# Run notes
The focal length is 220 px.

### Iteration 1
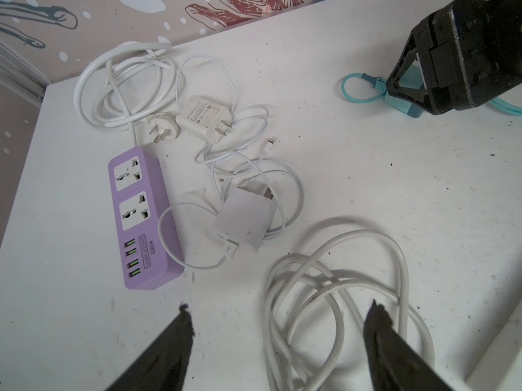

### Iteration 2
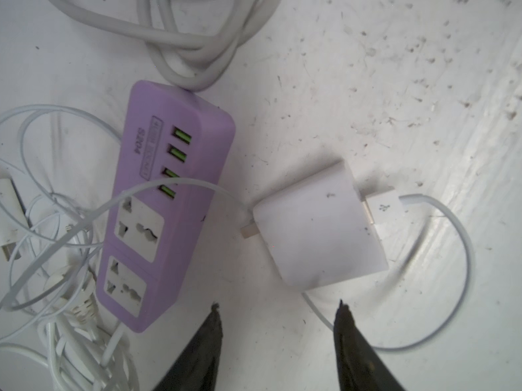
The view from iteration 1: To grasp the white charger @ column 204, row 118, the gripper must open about 65 mm.
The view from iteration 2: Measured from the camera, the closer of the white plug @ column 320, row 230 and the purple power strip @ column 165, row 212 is the white plug.
